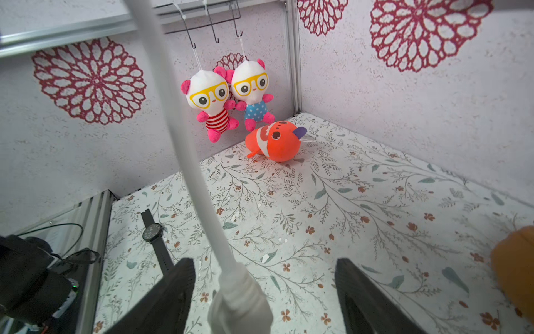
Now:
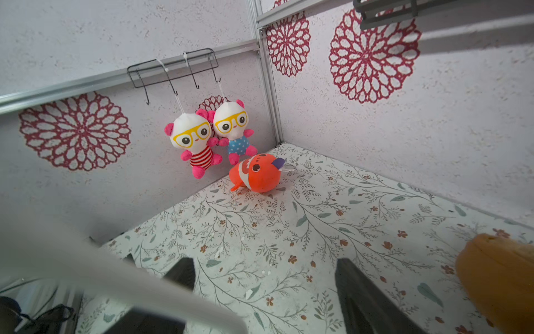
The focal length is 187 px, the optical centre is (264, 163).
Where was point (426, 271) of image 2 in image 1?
[453, 256]
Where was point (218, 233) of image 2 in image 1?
[234, 198]
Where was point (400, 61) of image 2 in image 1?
[462, 20]
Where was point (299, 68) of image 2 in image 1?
[332, 26]
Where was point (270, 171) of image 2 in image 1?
[291, 140]
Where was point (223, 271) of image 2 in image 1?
[239, 234]
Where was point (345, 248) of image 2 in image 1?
[366, 225]
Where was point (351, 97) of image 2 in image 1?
[390, 63]
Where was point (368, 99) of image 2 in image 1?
[410, 67]
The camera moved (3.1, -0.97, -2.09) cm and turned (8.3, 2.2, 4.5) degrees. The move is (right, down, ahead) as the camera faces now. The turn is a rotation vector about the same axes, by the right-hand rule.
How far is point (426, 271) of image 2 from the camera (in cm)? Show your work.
Same point in image 1: (453, 256)
Lens distortion: small, but non-square pixels can throw off triangulation
Depth by eye ≈ 29.5 cm
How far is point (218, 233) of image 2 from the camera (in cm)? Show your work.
Same point in image 1: (234, 198)
Lens distortion: small
Corrected for the turn = (234, 198) rotated by (-8.3, -2.2, -4.5) degrees = (229, 230)
Parallax in x = 229 − 218 = 11 px
Pixels from centre = 229 − 264 = -35 px
Depth = (focal length × move right − pixels from centre × move ahead) ÷ parallax = (187 × 3.1 − (-35) × (-2.09)) ÷ 11 = (579.7 − 73.15) ÷ 11 = 506.55 ÷ 11 = 46.1 cm
